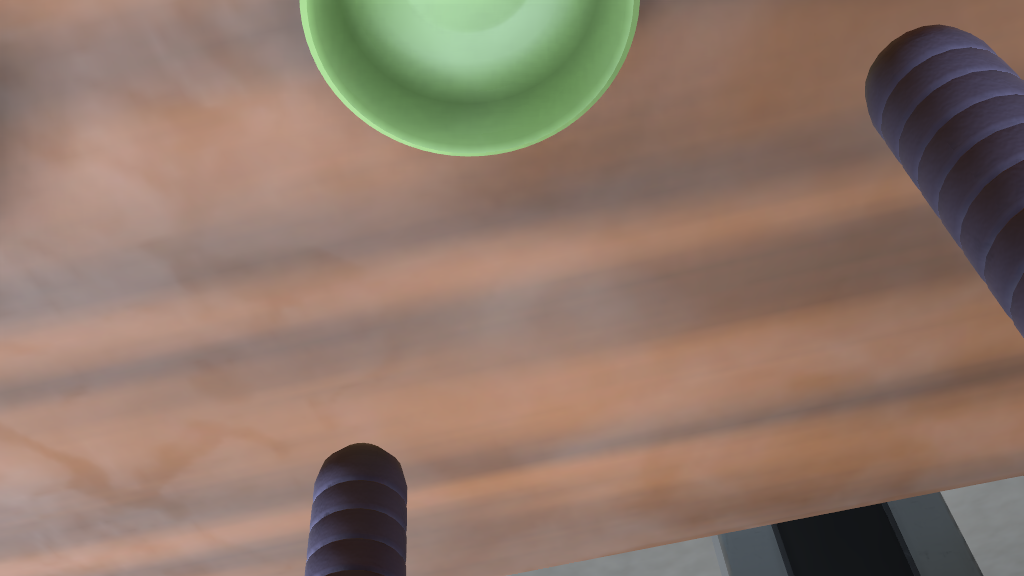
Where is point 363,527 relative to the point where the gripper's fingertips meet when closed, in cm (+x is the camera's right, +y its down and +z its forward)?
(-1.6, 5.8, 1.7)

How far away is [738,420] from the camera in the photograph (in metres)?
0.304

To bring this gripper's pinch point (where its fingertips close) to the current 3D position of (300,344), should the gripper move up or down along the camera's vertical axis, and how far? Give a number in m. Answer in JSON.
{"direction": "down", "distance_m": 0.034}

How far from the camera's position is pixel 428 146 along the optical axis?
19.6 centimetres

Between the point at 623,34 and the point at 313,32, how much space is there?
0.059 meters

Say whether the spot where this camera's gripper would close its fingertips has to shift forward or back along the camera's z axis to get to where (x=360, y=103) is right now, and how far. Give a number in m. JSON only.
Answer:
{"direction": "forward", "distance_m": 0.050}

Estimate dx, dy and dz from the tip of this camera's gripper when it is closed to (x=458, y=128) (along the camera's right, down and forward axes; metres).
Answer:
(-0.003, -0.016, 0.060)

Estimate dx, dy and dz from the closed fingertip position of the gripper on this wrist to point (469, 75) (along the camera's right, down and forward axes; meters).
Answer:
(-0.001, -0.029, 0.067)

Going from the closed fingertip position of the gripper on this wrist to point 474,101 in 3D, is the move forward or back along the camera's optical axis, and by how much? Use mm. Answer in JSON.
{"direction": "forward", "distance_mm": 65}

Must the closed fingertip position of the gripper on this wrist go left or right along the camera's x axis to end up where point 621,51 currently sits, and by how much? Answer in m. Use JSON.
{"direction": "right", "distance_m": 0.030}

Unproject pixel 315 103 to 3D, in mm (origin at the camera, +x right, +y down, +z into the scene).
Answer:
(-46, -43, 220)

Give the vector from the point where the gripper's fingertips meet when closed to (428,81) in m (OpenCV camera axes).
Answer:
(-0.009, -0.027, 0.065)

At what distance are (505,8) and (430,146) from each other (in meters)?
0.034

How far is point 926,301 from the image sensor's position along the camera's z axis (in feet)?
0.904

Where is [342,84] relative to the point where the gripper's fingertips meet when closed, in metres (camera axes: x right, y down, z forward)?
(-0.025, -0.022, 0.046)

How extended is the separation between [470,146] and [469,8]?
30 mm

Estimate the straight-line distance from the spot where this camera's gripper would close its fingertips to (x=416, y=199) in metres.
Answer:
0.101

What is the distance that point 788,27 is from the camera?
216 millimetres

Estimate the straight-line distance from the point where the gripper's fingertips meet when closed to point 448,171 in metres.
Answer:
0.096

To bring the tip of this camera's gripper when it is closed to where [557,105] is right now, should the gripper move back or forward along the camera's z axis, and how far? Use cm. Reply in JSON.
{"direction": "forward", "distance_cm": 5.7}
